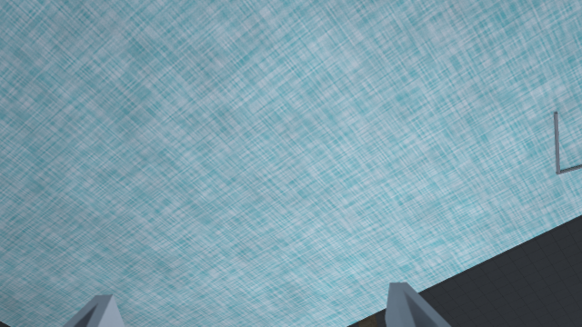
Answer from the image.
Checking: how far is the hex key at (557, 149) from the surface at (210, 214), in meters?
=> 0.369 meters
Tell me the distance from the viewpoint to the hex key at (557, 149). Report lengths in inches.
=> 17.4 inches
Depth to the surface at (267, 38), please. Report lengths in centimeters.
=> 38.1 centimeters
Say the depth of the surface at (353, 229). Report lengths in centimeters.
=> 50.4 centimeters
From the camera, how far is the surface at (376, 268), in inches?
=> 21.2 inches
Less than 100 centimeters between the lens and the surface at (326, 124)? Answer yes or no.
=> Yes
